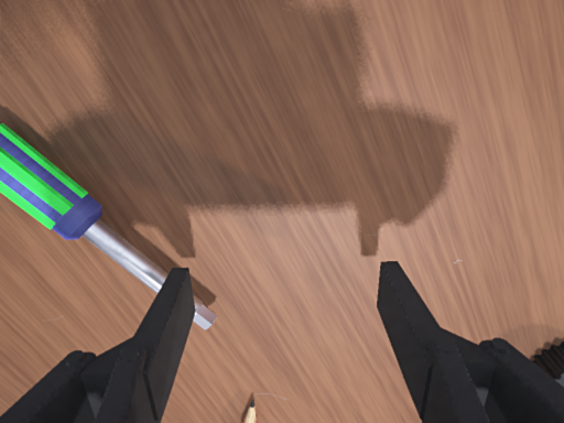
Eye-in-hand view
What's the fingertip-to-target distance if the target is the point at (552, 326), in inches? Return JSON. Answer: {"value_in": 5.7}
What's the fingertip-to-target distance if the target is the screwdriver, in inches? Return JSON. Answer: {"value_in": 3.5}
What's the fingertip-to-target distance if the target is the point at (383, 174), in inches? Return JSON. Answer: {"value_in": 2.5}
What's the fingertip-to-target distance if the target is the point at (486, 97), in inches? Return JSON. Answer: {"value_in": 4.2}
